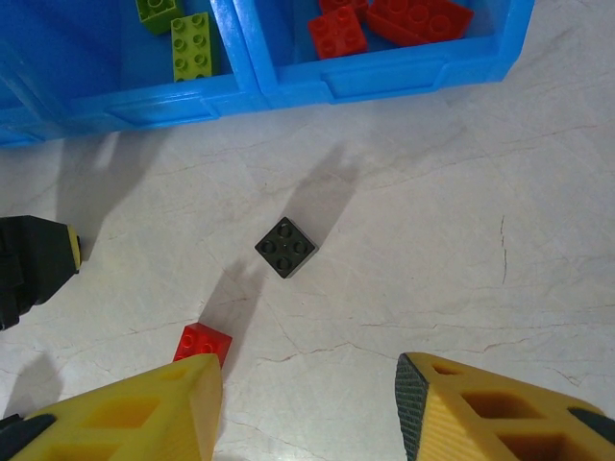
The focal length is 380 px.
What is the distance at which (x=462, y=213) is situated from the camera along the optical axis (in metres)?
0.260

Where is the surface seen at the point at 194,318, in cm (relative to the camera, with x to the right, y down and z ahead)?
(-8.4, 6.7, 29.2)

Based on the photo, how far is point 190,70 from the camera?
0.286 metres

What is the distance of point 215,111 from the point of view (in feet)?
0.861

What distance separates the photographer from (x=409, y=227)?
266 mm

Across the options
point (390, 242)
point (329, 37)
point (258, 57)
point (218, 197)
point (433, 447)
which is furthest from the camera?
point (218, 197)

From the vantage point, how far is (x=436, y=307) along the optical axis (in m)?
0.258

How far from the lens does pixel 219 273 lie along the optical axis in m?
0.292

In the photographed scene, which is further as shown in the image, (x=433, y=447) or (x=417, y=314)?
(x=417, y=314)

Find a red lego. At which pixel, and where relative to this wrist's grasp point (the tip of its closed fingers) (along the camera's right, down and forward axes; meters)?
(202, 343), offset (-0.073, 0.044, 0.175)

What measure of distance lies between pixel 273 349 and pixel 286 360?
0.013 meters

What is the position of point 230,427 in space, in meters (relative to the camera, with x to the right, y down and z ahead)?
(-0.054, 0.146, 0.279)

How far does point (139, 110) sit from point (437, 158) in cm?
21.1

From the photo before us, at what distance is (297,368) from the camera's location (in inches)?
10.76

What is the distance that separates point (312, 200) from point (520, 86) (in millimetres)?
165

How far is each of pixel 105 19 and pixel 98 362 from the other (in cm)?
28.1

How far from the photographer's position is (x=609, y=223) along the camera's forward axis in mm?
242

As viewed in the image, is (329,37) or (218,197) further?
(218,197)
